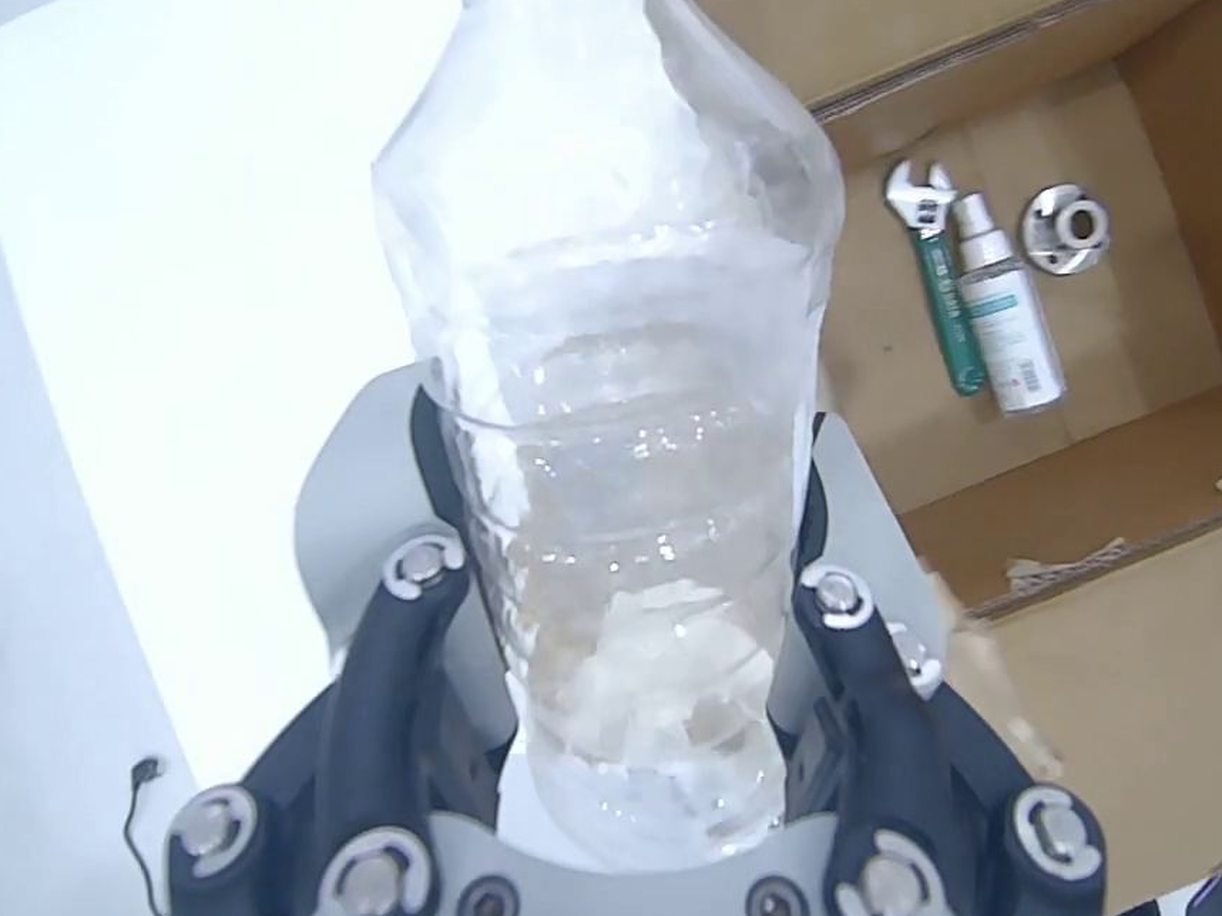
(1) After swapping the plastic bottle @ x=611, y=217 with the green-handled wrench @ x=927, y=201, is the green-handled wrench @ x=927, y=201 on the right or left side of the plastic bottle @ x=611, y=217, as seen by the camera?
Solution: left
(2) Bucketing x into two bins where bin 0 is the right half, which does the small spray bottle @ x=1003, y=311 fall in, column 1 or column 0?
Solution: column 0
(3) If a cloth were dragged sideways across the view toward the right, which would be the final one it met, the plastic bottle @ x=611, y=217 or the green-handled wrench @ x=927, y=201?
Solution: the green-handled wrench
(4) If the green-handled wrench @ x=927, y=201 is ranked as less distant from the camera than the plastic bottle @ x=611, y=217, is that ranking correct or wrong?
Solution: wrong
